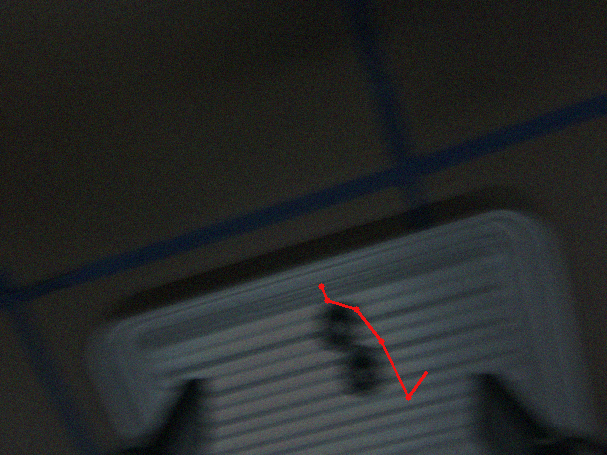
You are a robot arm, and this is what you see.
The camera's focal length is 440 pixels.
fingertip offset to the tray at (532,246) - Right: 10.7 cm, up: 3.9 cm, forward: 7.5 cm.
